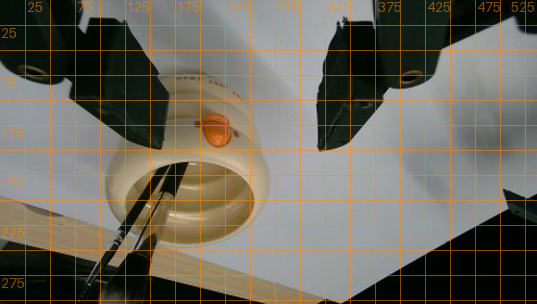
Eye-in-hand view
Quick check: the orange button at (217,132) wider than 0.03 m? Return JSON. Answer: {"answer": false}
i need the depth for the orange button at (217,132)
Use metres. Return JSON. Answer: {"answer_m": 0.154}
